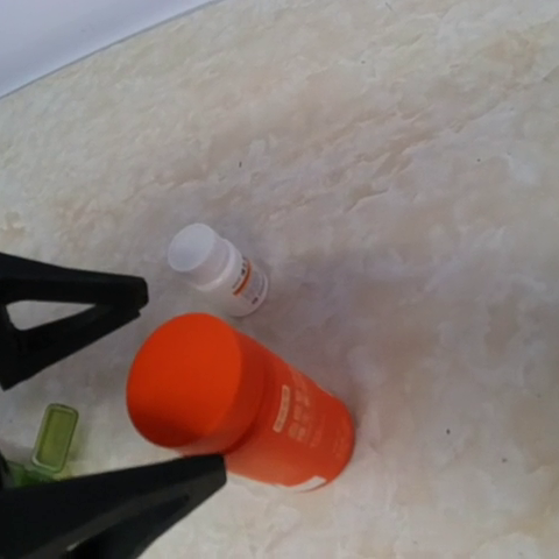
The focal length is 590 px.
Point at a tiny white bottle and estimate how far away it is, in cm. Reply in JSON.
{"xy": [202, 255], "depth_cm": 30.0}
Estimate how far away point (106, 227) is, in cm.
43.7
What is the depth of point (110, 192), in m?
0.455
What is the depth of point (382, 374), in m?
0.295
